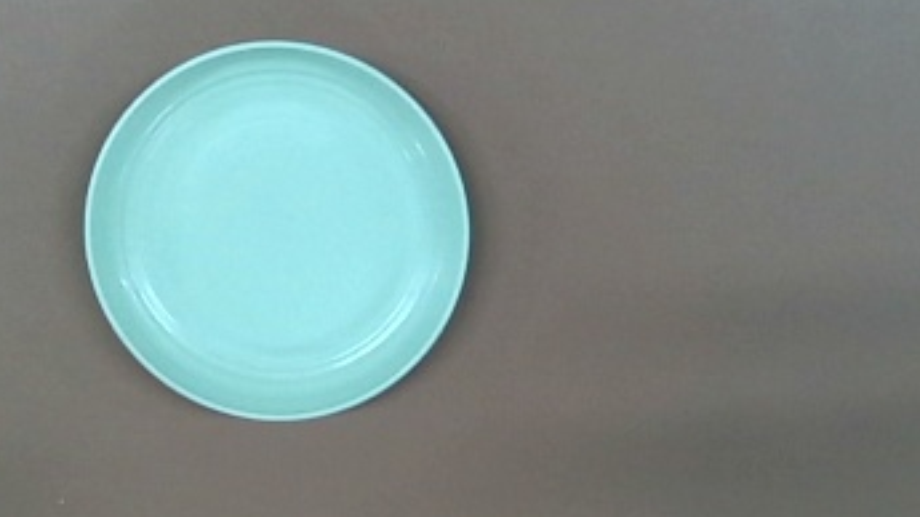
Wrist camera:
[INFO] width of the round sky-blue shallow plate: 198 millimetres.
[INFO] the round sky-blue shallow plate camera range: 550 millimetres.
